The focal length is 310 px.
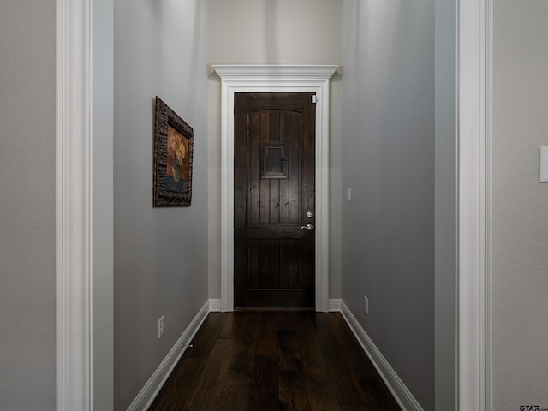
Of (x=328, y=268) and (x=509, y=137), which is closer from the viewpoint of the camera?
(x=509, y=137)

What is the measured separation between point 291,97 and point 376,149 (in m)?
1.43

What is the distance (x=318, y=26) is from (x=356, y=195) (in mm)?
1928

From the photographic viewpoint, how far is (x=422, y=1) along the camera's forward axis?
1.52 metres

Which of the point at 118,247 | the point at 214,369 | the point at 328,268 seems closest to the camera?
the point at 118,247

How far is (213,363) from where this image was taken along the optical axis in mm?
2191

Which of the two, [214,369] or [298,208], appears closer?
[214,369]

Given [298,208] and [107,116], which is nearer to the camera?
[107,116]

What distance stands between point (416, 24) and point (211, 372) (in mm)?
2362

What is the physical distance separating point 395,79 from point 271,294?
2.37m

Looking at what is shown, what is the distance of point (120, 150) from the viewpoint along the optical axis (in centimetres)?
147

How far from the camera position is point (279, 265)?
3.34 m

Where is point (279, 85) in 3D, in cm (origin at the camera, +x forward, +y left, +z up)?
(330, -6, 126)

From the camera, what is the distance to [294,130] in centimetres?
334

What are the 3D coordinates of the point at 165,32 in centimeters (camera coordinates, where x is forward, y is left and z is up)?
(210, 72, 116)

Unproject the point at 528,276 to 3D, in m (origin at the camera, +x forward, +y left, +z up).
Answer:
(1.00, -0.81, -0.23)

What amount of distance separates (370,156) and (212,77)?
1.94 m

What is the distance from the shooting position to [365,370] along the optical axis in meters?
2.11

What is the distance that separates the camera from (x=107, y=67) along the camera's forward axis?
1013 millimetres

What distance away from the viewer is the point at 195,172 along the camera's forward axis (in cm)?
283

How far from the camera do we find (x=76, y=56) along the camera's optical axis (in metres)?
0.91

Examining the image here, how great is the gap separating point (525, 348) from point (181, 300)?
81.9 inches

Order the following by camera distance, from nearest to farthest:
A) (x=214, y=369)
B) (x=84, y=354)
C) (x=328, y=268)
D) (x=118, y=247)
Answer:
(x=84, y=354)
(x=118, y=247)
(x=214, y=369)
(x=328, y=268)
